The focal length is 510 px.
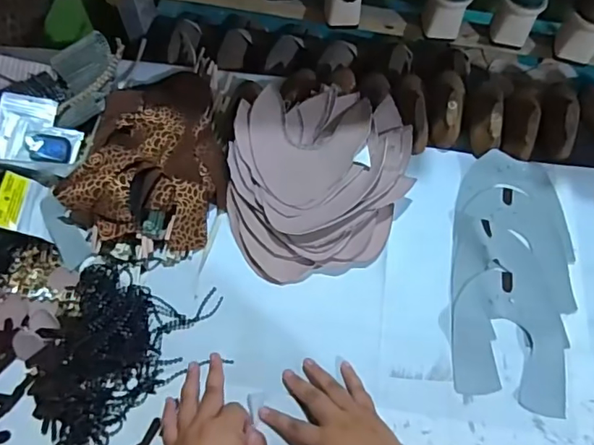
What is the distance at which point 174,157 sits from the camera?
639 mm

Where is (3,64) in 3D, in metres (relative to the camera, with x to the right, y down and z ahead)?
(-0.427, -0.230, 0.725)

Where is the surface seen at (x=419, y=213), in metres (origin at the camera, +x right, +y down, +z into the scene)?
(0.166, -0.013, 0.702)

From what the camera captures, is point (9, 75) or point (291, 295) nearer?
point (291, 295)

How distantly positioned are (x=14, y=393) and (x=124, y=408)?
12.7 cm

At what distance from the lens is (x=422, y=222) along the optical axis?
2.283 feet

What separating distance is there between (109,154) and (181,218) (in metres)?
0.12

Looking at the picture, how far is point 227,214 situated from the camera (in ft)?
2.26

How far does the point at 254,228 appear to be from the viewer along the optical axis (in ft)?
2.19

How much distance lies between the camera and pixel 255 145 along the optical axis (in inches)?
26.73

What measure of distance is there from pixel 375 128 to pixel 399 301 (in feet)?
0.74

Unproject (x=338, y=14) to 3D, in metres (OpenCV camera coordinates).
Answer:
(0.054, -0.277, 0.670)

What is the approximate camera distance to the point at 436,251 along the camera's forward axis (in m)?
0.68

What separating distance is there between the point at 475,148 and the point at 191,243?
0.42m

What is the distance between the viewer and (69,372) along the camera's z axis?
58.7 centimetres

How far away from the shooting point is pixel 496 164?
721 millimetres

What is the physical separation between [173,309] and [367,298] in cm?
24.2

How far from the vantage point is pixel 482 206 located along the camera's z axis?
2.325 feet

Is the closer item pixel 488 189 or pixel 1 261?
pixel 1 261

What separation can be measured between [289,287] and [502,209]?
1.016 feet
